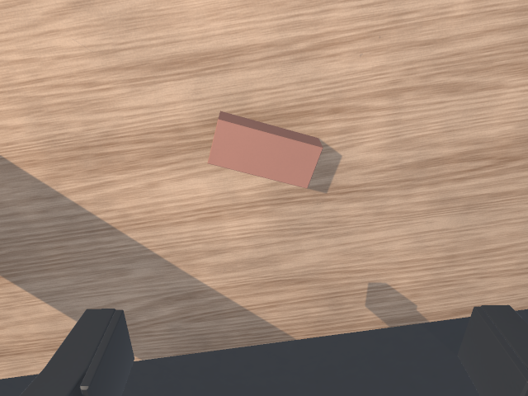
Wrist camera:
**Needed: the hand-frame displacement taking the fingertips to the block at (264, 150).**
left by 0.008 m, then up by 0.011 m, then forward by 0.112 m

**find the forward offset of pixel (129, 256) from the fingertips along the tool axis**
0.128 m

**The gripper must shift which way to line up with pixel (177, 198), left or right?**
left

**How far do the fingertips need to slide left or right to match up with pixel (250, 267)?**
left by 0.017 m

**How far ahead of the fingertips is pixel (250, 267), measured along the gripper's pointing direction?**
0.129 m

